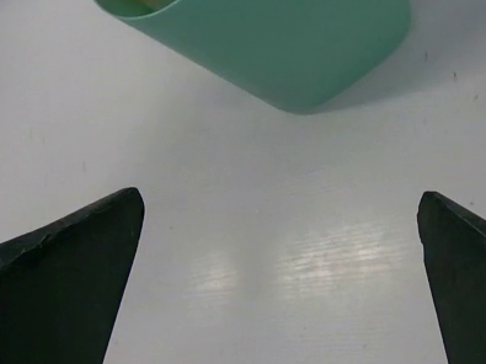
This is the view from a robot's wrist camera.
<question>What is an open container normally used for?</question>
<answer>It is normally used for holding or storing things.</answer>
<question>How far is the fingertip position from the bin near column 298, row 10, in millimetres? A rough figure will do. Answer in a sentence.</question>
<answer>The distance separating the bin near column 298, row 10 from the fingertips is 209 millimetres.</answer>
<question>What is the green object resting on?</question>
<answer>The green object is on a white, slightly shiny surface.</answer>
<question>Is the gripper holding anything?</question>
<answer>No, it's empty.</answer>
